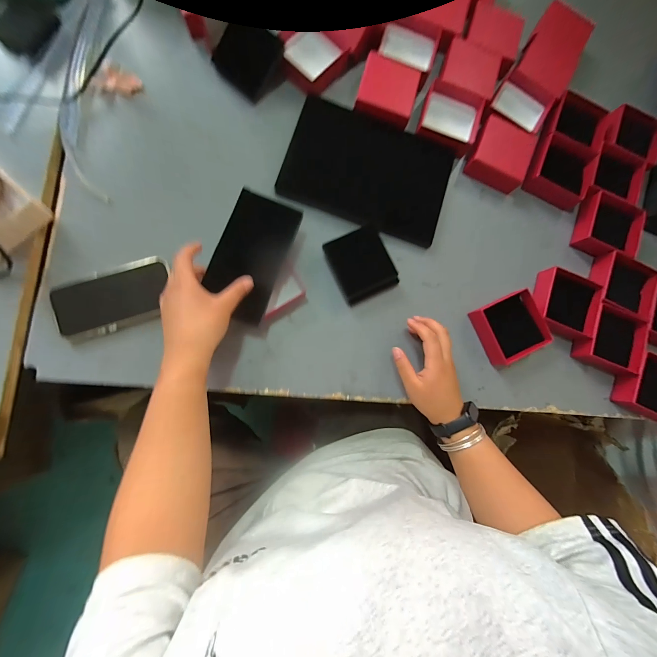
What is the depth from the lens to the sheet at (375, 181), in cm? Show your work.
Edges: (289, 143), (444, 198)
Physical span parallel to the image plane ≈ 25.1 cm
Span in the image = √((444 - 289)² + (198 - 143)²) = 164 px
Focal length ≈ 290 px
Depth = focal length · physical span / span in the image = 290 · 25.1 / 164 = 44.4 cm
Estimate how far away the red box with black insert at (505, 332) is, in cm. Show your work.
Edges: (481, 343), (540, 313)
Physical span parallel to the image plane ≈ 9.9 cm
Span in the image = √((540 - 481)² + (343 - 313)²) = 66 px
Depth = focal length · physical span / span in the image = 290 · 9.9 / 66 = 43.5 cm
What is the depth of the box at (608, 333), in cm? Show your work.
Edges: (573, 343), (638, 370)
Physical span parallel to the image plane ≈ 11.0 cm
Span in the image = √((638 - 573)² + (370 - 343)²) = 70 px
Depth = focal length · physical span / span in the image = 290 · 11.0 / 70 = 45.6 cm
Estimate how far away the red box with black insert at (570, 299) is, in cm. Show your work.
Edges: (533, 289), (592, 313)
Physical span parallel to the image plane ≈ 9.9 cm
Span in the image = √((592 - 533)² + (313 - 289)²) = 64 px
Depth = focal length · physical span / span in the image = 290 · 9.9 / 64 = 44.9 cm
